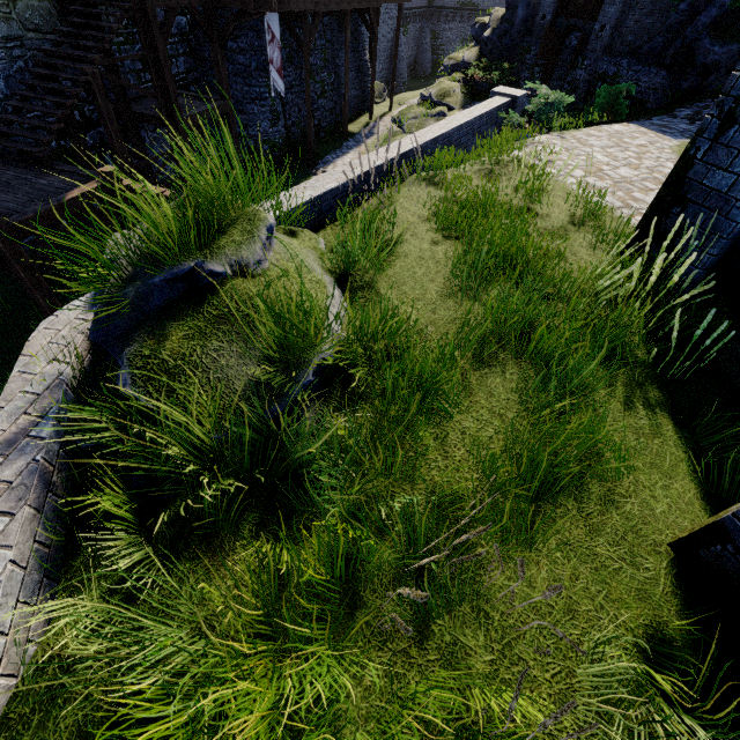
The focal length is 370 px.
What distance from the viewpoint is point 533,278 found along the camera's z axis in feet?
14.7

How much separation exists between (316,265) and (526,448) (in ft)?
9.25

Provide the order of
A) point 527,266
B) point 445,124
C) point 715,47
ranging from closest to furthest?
point 527,266 < point 445,124 < point 715,47

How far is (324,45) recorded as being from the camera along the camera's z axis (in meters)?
20.5

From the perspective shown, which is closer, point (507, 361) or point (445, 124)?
point (507, 361)

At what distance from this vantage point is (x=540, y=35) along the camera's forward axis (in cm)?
1836

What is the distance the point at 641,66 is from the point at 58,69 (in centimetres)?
2032

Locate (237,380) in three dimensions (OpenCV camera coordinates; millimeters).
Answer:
(-1038, 86, 2900)

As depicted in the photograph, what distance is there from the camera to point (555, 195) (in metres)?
6.71

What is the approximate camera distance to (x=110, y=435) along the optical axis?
2.91 metres

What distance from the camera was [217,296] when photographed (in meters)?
3.18

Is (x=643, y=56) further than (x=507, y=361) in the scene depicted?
Yes

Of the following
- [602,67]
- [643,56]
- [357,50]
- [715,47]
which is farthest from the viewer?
[357,50]

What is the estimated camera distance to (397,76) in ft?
126

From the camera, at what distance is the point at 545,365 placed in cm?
367

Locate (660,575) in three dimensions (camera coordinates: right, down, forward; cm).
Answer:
(187, 132, 238)

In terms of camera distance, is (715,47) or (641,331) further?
(715,47)

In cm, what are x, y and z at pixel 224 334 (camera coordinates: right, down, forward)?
(-119, -29, 304)

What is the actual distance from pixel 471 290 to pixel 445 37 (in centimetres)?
5543

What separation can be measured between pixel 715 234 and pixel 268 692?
5786 millimetres

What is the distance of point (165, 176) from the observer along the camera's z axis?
17.2 meters

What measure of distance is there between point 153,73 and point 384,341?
1387cm

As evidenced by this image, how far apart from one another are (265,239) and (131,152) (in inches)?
654
